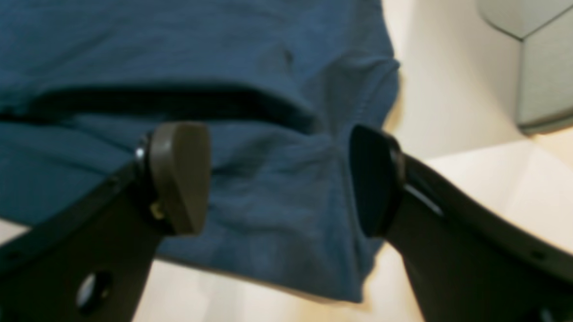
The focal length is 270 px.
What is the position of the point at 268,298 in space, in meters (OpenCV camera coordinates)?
(-0.014, 0.103, 0.198)

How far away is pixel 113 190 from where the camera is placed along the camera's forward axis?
0.067 m

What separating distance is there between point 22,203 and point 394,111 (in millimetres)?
297

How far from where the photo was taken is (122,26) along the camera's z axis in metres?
0.208

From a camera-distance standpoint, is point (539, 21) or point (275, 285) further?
point (539, 21)

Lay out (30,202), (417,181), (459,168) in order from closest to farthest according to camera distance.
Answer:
1. (417,181)
2. (30,202)
3. (459,168)

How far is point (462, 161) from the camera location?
0.253 meters

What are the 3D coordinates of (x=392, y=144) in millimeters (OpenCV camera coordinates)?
(31, -5, 79)

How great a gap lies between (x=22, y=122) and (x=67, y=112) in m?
0.030

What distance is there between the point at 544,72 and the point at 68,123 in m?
0.413

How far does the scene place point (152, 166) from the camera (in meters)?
0.071

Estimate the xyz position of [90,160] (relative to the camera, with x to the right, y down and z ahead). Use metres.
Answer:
(-0.141, 0.000, 0.189)

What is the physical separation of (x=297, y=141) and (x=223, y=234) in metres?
0.090

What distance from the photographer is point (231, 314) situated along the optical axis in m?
0.191

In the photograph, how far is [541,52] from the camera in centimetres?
26.6

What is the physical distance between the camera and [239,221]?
0.197 m

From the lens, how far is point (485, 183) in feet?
0.833

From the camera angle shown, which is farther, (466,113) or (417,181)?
(466,113)

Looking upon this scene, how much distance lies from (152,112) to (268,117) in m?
0.089

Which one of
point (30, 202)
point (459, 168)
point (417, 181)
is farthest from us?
point (459, 168)

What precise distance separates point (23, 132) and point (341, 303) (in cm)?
26.6

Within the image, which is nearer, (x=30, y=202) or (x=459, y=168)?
(x=30, y=202)

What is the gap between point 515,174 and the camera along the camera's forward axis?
26.3 centimetres
